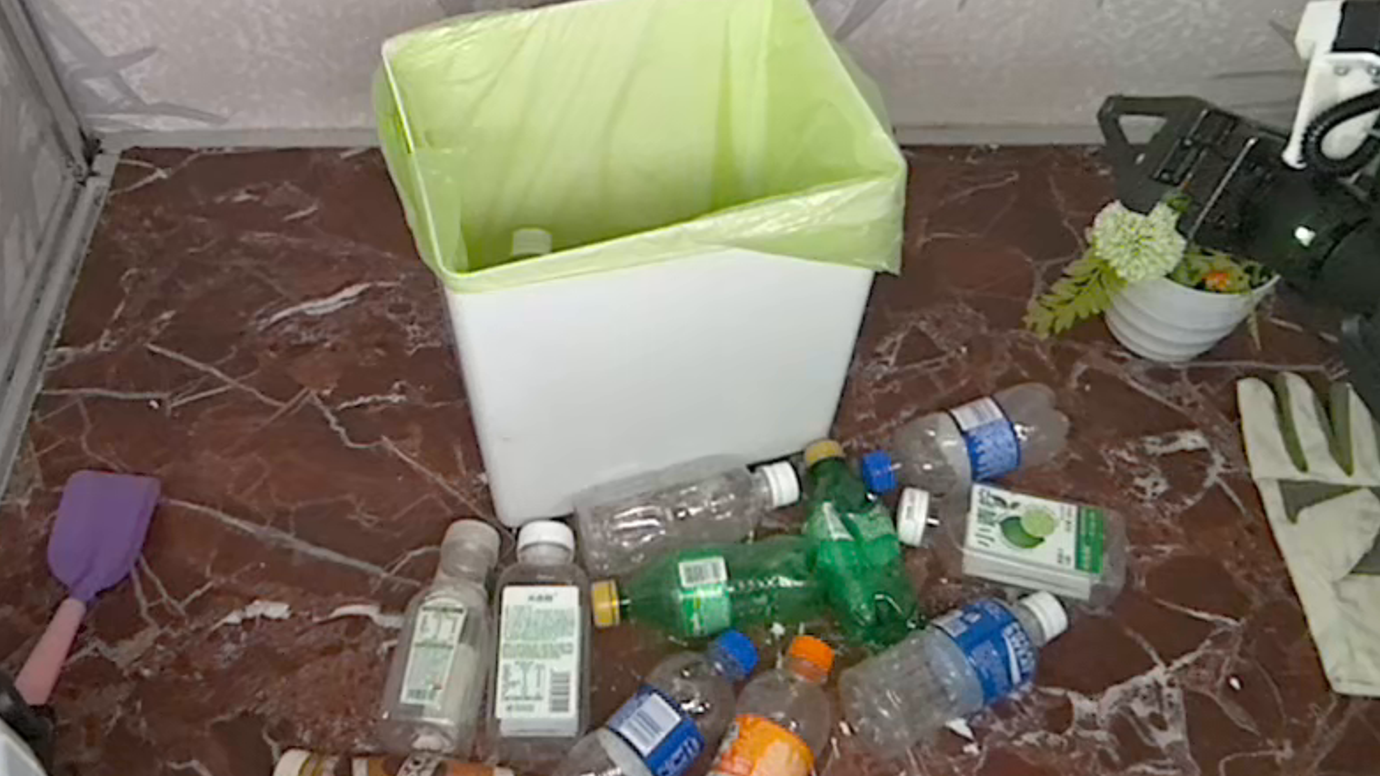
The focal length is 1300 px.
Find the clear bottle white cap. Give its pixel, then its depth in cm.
(648, 514), 93.3 cm
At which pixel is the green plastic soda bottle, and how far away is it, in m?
(701, 589), 0.888 m
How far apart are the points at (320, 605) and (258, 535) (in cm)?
8.0
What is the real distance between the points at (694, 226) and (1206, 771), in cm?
51.2
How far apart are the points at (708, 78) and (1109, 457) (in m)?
0.437
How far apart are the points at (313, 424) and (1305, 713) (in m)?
0.757
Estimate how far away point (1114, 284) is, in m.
0.979
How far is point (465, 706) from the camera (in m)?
0.866
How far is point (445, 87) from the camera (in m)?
0.892
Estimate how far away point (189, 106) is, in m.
1.256
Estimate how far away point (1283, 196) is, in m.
0.660
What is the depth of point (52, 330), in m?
1.116
